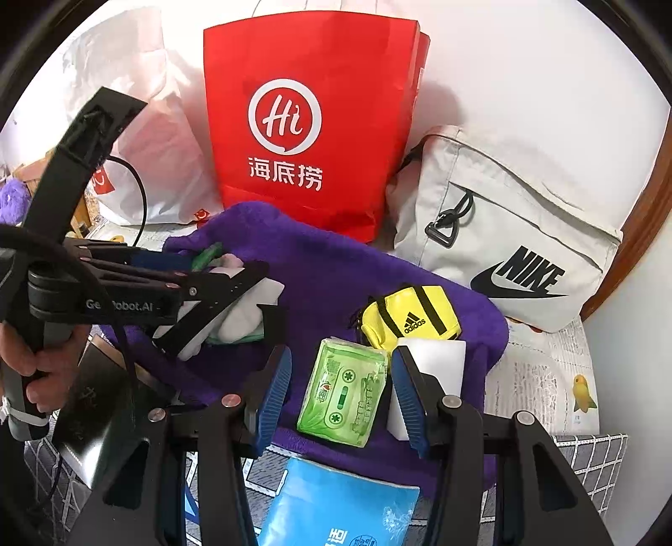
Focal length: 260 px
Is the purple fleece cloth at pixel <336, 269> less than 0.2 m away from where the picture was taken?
no
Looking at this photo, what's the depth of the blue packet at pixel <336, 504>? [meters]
0.110 m
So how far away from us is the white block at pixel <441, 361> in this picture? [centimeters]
17.8 cm
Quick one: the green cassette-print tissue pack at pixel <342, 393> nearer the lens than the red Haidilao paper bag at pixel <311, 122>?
yes
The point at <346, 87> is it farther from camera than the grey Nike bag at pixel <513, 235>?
no
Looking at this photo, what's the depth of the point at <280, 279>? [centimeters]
27.8 cm
